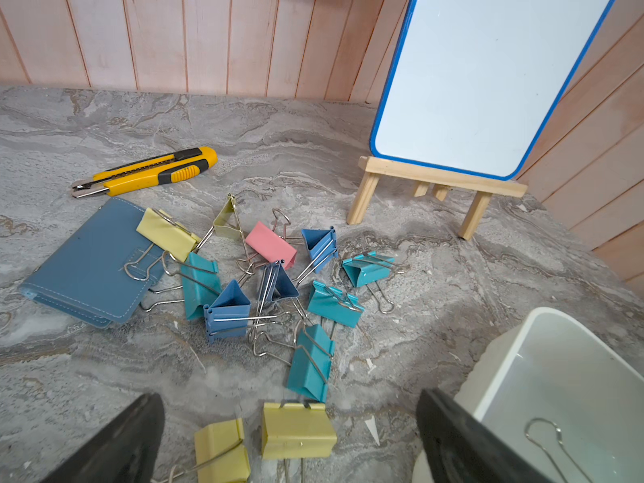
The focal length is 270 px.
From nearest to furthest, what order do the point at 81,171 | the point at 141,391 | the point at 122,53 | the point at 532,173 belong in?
the point at 141,391, the point at 81,171, the point at 122,53, the point at 532,173

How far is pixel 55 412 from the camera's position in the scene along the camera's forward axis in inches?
6.15

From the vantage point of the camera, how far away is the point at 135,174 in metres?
0.265

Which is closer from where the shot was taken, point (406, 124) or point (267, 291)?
point (267, 291)

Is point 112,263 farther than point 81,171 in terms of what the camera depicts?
No

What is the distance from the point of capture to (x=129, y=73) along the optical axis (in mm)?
386

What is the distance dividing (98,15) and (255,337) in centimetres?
44.3

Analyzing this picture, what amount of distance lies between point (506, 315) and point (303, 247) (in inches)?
10.40

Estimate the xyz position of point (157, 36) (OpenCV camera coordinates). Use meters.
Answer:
(-0.242, -0.283, 0.376)

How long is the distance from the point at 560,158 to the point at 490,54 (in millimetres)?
415

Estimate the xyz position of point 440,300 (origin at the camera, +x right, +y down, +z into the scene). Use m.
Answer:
(0.137, 0.065, 0.336)

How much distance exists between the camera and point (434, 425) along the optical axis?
89mm

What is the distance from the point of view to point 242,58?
1.489ft

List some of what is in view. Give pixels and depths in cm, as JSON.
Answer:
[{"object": "heaped binder clips", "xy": [275, 288], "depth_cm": 22.5}]

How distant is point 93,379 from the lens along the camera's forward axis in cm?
17.3

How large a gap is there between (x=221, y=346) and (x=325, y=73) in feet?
1.712

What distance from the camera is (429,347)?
29.2cm

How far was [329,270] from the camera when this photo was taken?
30.4 centimetres
